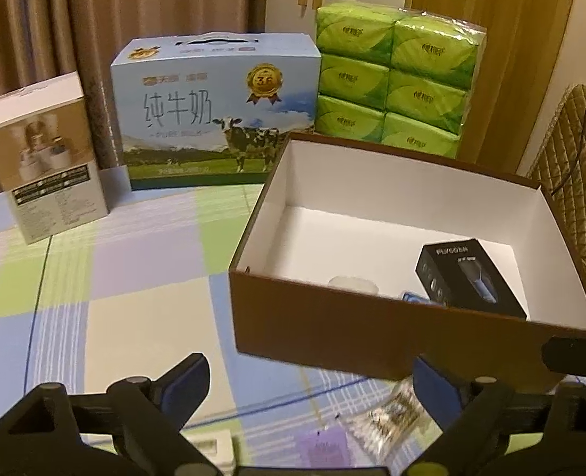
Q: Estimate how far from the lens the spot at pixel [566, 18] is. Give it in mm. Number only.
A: 699
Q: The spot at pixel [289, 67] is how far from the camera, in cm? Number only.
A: 47.6
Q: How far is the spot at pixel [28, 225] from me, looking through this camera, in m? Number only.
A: 0.451
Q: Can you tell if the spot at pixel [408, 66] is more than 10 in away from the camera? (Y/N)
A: Y
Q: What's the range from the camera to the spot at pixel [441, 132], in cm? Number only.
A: 59.8
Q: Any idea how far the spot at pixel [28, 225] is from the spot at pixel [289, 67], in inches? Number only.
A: 15.9
